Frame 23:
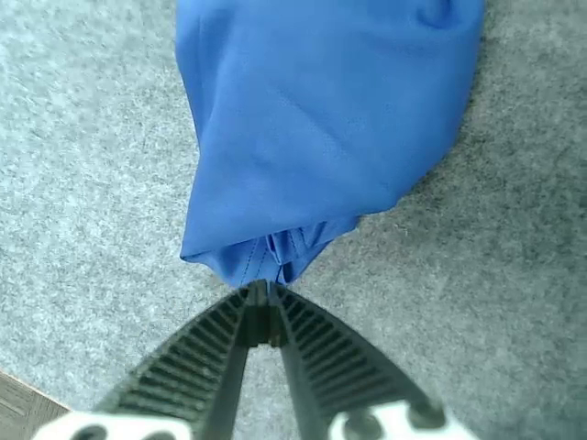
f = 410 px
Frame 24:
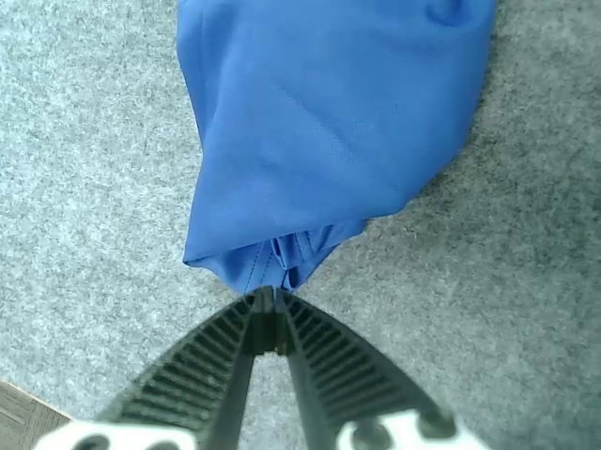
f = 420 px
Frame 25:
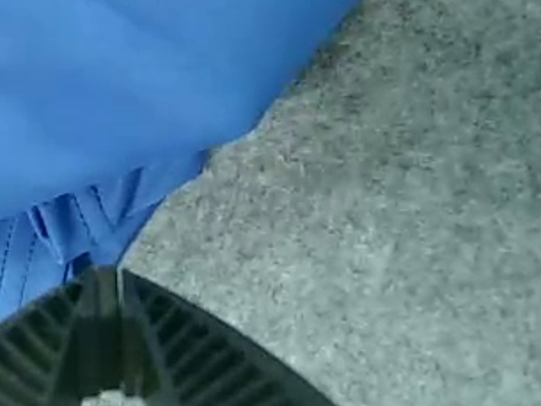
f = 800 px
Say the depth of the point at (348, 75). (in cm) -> About 22.0 cm.
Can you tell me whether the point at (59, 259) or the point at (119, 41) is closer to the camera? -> Pretty sure it's the point at (119, 41).
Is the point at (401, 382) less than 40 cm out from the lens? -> yes
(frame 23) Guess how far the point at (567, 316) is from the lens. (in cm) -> Its depth is about 21.0 cm.
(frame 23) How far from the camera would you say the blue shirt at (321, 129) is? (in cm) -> Around 17.4 cm.
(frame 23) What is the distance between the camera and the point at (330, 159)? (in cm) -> Looks like 17.8 cm.
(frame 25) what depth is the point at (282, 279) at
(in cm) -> Roughly 22.8 cm from the viewpoint.
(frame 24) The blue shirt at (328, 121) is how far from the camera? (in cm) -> I'd say 17.2 cm.
